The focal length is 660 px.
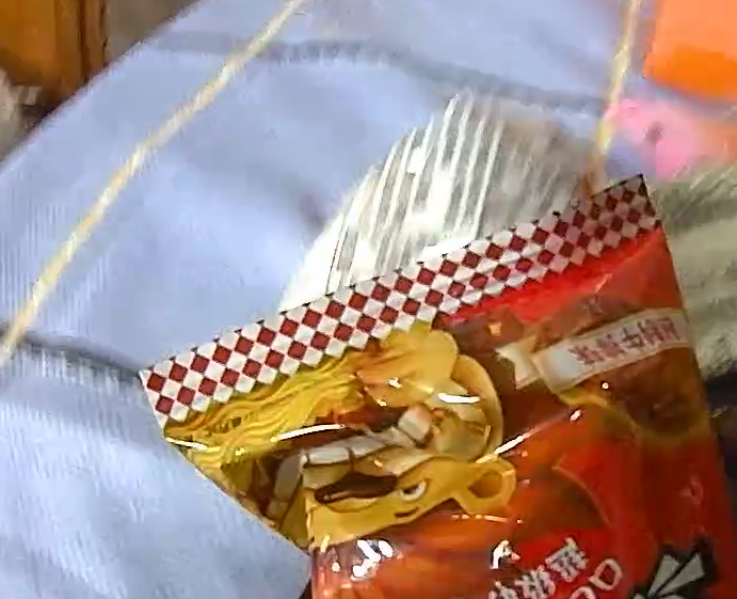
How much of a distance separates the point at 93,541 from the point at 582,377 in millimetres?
119

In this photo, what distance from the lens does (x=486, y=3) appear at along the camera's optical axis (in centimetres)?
29.9

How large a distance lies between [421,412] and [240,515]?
7.1cm

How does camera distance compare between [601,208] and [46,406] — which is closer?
[601,208]

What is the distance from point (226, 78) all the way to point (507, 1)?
0.141m

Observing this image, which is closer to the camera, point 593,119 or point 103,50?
point 593,119

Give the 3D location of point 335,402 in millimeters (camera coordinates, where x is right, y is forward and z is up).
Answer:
(-5, 95, -15)

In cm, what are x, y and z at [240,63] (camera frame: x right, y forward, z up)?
(-5.9, 27.1, 10.3)

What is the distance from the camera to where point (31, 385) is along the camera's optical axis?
0.171 meters

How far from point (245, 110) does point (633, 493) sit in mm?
211

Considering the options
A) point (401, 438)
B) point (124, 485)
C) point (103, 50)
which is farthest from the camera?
point (103, 50)

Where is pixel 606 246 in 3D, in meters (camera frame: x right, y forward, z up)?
(0.039, 0.105, 0.010)

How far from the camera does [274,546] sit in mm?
136

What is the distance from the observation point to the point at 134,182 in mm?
224

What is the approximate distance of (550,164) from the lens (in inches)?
5.65

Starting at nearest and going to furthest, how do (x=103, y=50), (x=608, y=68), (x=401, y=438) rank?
(x=401, y=438)
(x=608, y=68)
(x=103, y=50)

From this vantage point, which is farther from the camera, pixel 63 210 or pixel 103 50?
pixel 103 50

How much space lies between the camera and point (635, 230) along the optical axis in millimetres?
107

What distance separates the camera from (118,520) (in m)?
0.143

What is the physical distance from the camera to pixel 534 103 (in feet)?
0.786

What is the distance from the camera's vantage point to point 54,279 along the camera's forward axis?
19.7cm

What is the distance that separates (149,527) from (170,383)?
0.060 meters

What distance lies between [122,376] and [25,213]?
9.8 centimetres
